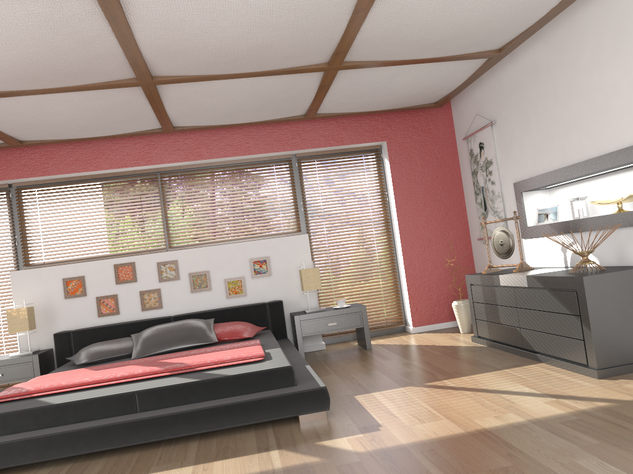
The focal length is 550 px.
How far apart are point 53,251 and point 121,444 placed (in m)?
3.20

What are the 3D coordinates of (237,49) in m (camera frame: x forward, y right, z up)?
(3.49, -0.51, 1.20)

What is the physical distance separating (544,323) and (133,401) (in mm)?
2702

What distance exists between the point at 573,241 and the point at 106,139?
4427 millimetres

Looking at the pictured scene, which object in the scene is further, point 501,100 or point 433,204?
point 433,204

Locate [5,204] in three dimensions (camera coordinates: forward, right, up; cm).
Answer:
(553, -313, 33)

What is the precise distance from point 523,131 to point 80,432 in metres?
4.05

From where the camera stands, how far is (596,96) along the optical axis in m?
3.78

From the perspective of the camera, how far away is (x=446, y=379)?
370cm

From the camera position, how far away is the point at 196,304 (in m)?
5.47

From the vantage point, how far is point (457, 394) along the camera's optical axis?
3315 millimetres

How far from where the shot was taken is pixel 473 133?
5.59m

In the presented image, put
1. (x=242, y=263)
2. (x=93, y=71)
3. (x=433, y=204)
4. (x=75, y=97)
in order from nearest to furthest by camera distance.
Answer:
(x=93, y=71) → (x=75, y=97) → (x=242, y=263) → (x=433, y=204)

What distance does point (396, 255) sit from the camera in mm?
6120

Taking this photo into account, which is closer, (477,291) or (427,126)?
(477,291)

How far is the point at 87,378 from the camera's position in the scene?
352cm

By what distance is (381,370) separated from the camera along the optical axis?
4256 mm

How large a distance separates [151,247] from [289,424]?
3212 millimetres

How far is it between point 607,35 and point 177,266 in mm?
4117

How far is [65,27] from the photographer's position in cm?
297

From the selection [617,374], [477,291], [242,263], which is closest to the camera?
[617,374]

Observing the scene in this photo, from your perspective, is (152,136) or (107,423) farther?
(152,136)

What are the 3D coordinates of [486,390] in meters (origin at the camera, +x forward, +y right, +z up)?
(3.30, 1.02, -0.93)
